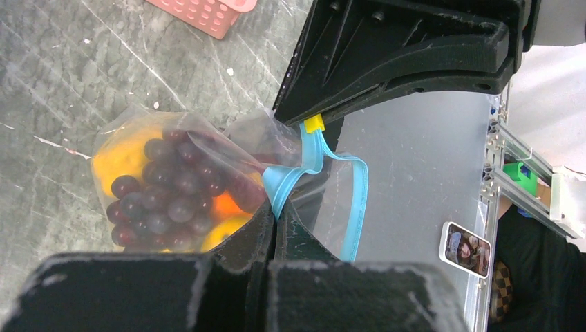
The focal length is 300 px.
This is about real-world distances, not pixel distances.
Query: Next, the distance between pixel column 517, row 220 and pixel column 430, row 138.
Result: 574 mm
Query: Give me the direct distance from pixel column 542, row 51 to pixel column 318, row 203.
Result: 1101 mm
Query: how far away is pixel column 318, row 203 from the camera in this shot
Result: 436 mm
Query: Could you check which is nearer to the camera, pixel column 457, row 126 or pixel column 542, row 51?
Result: Pixel column 457, row 126
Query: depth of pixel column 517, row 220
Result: 909 mm
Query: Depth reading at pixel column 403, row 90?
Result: 168 mm
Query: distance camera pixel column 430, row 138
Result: 586 mm
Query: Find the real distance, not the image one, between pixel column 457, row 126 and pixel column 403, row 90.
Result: 556 mm
